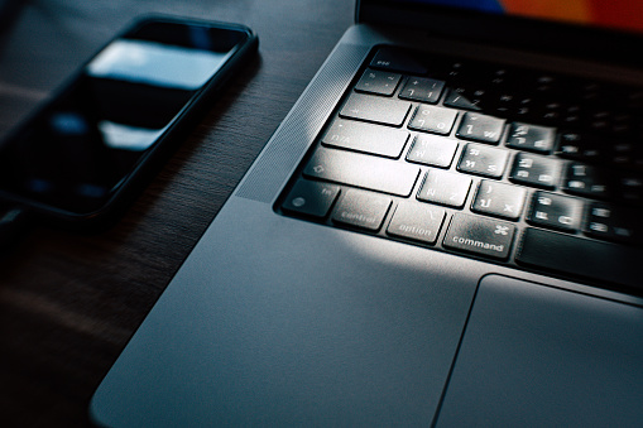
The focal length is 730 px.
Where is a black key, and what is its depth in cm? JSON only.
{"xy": [363, 171], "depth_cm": 25.3}
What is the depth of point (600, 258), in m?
0.226
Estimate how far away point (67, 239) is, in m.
0.251
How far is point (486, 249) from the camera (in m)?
0.230
